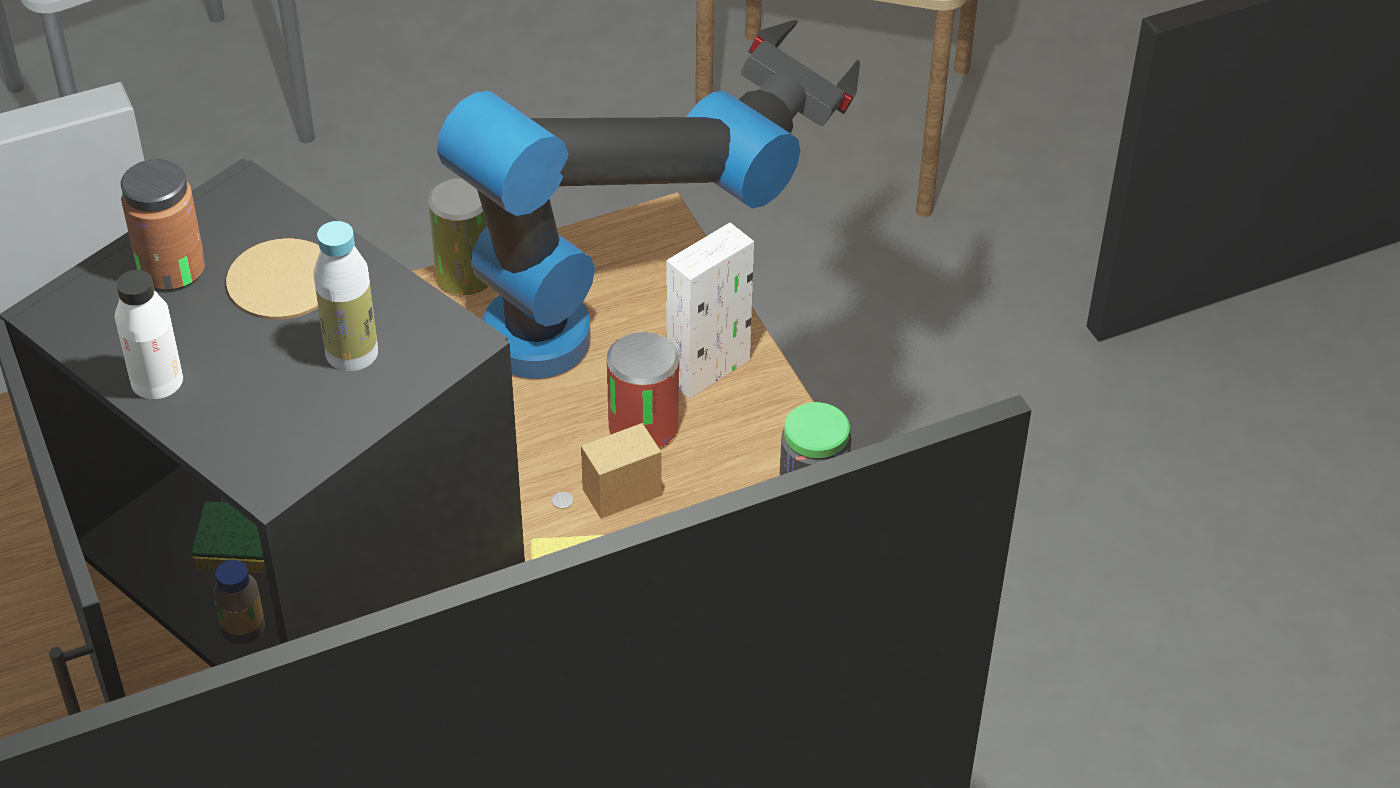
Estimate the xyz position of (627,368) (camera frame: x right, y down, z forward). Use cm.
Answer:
(-7.3, -2.6, 244.3)

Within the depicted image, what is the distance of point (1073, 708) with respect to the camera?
131.61 inches

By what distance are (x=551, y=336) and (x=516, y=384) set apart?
0.064 metres

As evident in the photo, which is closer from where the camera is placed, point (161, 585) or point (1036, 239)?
point (161, 585)

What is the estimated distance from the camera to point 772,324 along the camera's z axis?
3841 mm

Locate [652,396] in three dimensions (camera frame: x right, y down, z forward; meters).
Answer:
(-0.048, 0.003, 2.449)

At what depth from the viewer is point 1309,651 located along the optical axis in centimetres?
341.3

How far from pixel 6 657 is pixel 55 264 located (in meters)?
1.583

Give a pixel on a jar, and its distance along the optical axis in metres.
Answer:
(162, 223), 2.136 metres

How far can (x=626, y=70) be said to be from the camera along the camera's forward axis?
13.987 ft

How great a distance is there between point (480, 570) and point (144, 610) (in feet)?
1.106

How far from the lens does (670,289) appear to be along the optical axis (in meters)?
2.477

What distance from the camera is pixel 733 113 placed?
250.9cm

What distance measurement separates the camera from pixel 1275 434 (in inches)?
145.36

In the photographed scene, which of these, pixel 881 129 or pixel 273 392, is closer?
pixel 273 392

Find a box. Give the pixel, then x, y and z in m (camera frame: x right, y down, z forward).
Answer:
(621, 470), at (-0.079, 0.077, 2.412)

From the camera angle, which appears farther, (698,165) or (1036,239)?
(1036,239)

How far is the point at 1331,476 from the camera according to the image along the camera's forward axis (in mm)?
3636

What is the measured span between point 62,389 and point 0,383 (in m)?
1.540
